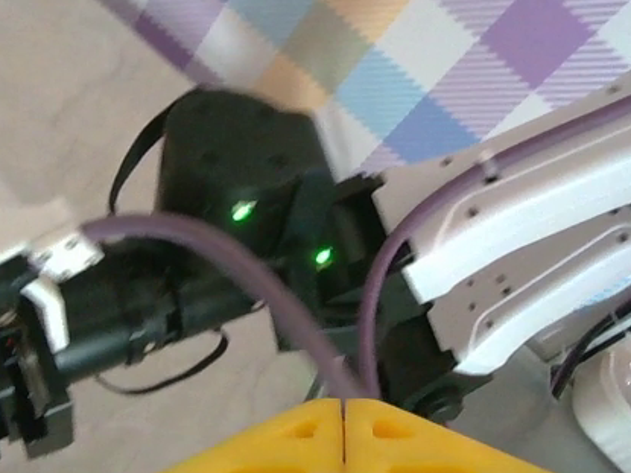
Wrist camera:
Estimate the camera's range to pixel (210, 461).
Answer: 73 mm
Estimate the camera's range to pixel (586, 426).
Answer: 754 mm
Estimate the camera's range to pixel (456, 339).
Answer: 429 mm
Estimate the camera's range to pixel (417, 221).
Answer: 294 mm
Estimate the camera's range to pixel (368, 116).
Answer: 752 mm
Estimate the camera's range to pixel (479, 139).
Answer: 719 mm
